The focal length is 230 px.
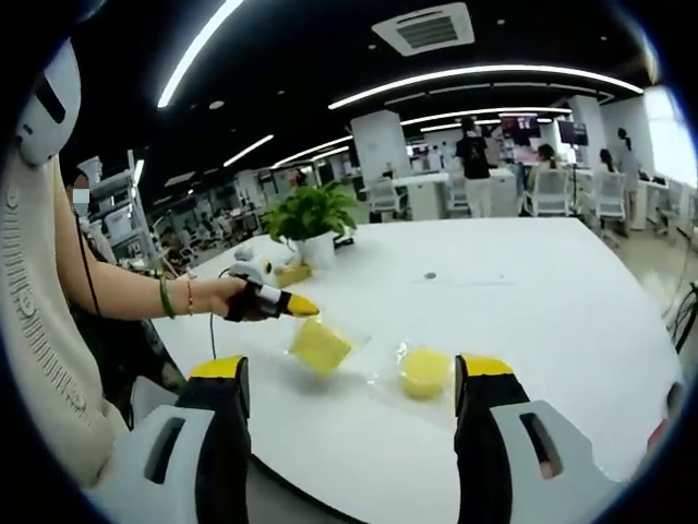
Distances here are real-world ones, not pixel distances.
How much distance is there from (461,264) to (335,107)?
4.504 m

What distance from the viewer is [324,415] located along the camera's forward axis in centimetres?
30.6

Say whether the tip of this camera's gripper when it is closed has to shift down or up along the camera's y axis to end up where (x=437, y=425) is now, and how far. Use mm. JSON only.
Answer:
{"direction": "down", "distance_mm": 178}

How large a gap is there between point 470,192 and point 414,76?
7.813 ft

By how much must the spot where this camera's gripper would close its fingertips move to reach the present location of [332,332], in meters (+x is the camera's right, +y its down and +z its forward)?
(-0.041, 0.064, 0.229)

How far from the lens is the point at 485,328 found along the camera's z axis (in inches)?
15.23

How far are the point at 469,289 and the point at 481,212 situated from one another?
2.530 metres

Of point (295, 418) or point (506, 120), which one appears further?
point (506, 120)

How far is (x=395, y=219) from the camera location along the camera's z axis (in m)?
3.695

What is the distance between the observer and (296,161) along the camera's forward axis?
5.196 m

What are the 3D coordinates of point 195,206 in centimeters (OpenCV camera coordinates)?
(-373.7, -123.8, 454.9)

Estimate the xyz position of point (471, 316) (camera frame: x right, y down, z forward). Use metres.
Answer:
(0.258, 0.124, 0.435)

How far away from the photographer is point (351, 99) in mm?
3621

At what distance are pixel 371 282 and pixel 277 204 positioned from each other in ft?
1.462

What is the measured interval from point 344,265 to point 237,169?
5475 mm

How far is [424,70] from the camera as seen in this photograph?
110.89 inches

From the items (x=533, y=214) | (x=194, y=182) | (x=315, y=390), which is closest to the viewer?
(x=315, y=390)

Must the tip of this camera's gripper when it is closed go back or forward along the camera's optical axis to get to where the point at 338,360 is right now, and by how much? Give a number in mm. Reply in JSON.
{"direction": "forward", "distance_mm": 220}

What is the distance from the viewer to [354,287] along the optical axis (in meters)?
0.684

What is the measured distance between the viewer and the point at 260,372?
421 millimetres

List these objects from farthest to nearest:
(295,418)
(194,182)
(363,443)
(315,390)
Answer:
(194,182)
(315,390)
(295,418)
(363,443)

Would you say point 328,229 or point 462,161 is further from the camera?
point 462,161

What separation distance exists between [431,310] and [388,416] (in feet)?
0.898

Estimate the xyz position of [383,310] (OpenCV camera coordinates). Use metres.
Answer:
(0.079, 0.127, 0.545)

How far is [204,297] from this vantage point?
33.4cm

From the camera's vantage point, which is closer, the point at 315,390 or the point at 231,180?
the point at 315,390

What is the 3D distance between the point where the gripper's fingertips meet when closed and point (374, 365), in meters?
0.299
